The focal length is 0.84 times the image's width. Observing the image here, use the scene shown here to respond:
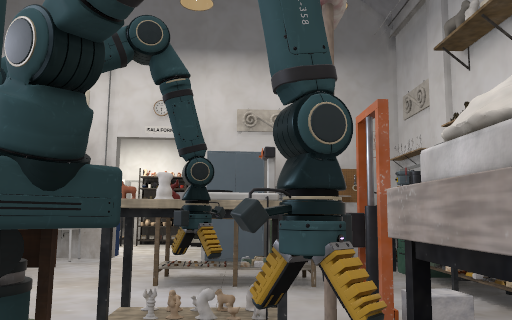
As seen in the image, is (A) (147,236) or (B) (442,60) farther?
(A) (147,236)

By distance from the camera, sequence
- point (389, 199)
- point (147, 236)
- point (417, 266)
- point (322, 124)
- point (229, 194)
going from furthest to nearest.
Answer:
point (147, 236), point (229, 194), point (389, 199), point (417, 266), point (322, 124)

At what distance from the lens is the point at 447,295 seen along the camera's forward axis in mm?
2336

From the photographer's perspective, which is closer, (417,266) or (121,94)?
(417,266)

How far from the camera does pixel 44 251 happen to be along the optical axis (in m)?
1.912

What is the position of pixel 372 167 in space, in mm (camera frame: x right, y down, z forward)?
(673, 43, 2495)

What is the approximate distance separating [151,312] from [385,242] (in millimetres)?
1368

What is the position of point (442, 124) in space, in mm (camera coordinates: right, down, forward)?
(2655, -505, 6148)

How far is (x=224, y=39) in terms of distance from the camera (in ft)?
27.114

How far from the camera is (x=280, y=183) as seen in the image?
0.452 m

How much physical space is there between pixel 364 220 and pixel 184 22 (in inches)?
267.81

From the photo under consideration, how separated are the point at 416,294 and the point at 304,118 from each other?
0.894 metres

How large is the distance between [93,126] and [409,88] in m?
5.762

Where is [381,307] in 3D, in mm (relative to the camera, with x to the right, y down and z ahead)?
(116, 137, 400)

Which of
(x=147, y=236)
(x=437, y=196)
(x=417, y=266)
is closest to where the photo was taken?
(x=437, y=196)

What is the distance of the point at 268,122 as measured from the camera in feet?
26.298

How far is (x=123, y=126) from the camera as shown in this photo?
7986 millimetres

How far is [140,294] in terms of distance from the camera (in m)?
4.303

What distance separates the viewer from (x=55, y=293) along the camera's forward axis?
14.113ft

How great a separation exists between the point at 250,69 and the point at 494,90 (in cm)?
744.6

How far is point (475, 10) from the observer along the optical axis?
5.103 metres

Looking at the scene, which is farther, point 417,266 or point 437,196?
point 417,266

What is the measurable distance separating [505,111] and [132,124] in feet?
25.342
